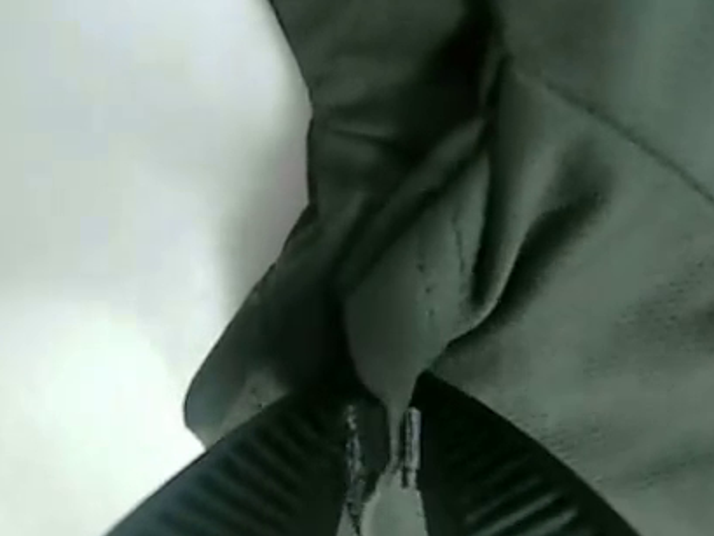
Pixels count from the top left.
Q: Camera-to-shirt at (695, 203) range? Reply in plain English.
A: Looks like 12.3 centimeters.
Q: Measure the shirt at (695, 203) to the surface at (147, 442), straight line. Reply in plain English.
A: Close to 10.6 centimeters.
Q: So how far away from us is the surface at (227, 325) in this picture? Reply in plain English.
A: Approximately 13.8 centimeters.
